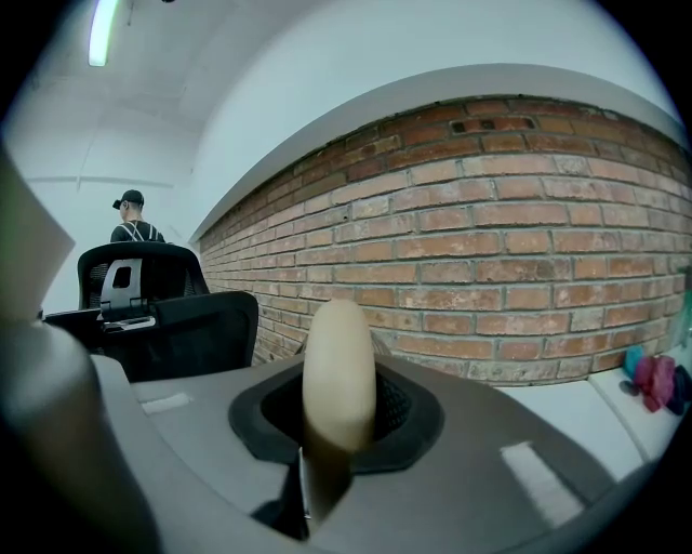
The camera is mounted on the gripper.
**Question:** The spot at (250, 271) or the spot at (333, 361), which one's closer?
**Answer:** Between the spot at (333, 361) and the spot at (250, 271), the one that comes first in depth is the spot at (333, 361).

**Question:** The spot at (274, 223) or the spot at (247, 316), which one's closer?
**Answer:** Between the spot at (247, 316) and the spot at (274, 223), the one that comes first in depth is the spot at (247, 316).

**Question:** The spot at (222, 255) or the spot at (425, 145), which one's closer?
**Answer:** Between the spot at (425, 145) and the spot at (222, 255), the one that comes first in depth is the spot at (425, 145).

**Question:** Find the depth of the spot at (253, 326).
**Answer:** The distance from the camera to the spot at (253, 326) is 365 mm.

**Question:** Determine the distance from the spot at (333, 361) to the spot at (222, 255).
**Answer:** Measured point to point, the spot at (333, 361) and the spot at (222, 255) are 1367 mm apart.

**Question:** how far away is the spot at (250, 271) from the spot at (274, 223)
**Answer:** The 3D distance between the spot at (274, 223) and the spot at (250, 271) comes to 320 mm.

